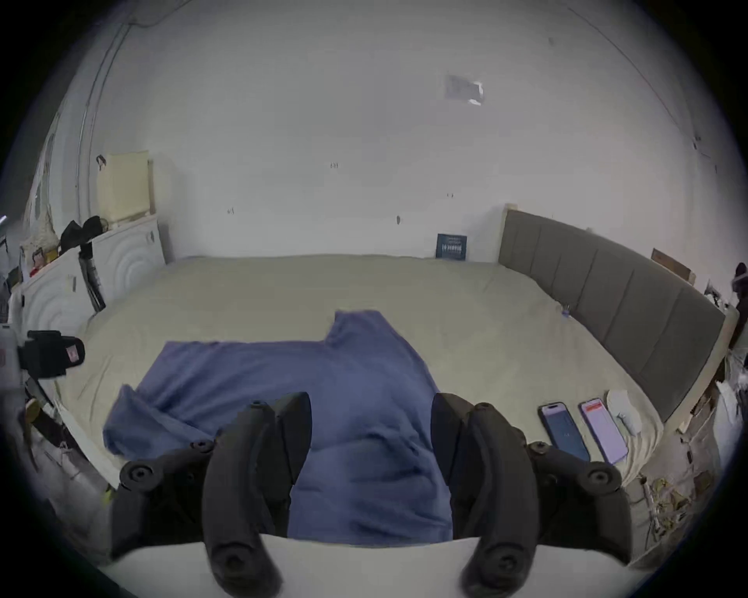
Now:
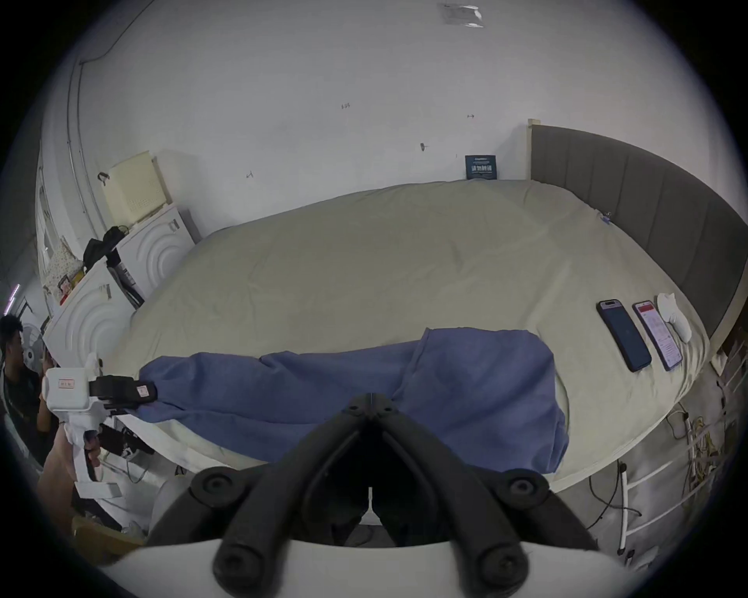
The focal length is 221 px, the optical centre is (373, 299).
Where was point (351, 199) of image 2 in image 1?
[320, 260]
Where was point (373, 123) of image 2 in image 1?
[357, 188]
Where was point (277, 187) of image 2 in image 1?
[255, 231]
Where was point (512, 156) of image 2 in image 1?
[484, 238]
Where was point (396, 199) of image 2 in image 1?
[362, 271]
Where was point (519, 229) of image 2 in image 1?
[473, 323]
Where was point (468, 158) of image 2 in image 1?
[440, 236]
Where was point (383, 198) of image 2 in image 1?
[350, 267]
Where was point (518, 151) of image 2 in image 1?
[491, 233]
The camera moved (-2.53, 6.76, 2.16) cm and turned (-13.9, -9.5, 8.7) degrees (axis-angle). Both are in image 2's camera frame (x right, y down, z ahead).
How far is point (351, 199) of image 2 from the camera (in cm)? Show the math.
Match in image 1: (320, 260)
Lens distortion: too large to triangulate
Depth ≈ 96.5 cm
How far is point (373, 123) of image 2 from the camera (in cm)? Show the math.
Match in image 1: (357, 188)
Lens distortion: too large to triangulate
Depth ≈ 86.0 cm
